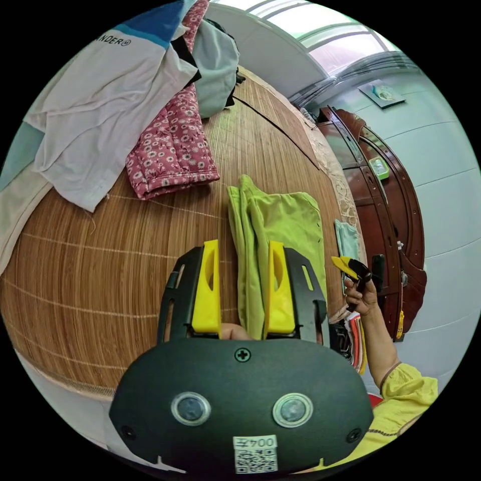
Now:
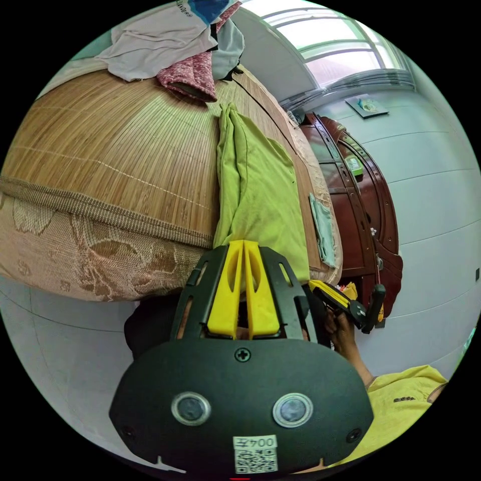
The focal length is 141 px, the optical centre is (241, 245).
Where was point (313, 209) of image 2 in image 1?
[339, 238]
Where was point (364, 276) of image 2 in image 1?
[387, 295]
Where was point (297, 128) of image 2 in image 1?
[314, 127]
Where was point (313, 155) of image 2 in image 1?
[335, 159]
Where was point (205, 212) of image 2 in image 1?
hidden
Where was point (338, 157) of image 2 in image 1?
[362, 159]
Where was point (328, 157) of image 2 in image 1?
[352, 160]
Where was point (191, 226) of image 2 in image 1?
hidden
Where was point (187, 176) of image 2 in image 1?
hidden
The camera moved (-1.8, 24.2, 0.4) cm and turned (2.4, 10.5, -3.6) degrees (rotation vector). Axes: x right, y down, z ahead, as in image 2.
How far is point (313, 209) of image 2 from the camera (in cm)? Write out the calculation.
In image 1: (339, 238)
Lens distortion: too large to triangulate
Depth by eye ≈ 76.9 cm
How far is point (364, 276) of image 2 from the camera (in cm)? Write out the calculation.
In image 1: (387, 295)
Lens distortion: too large to triangulate
Depth by eye ≈ 86.5 cm
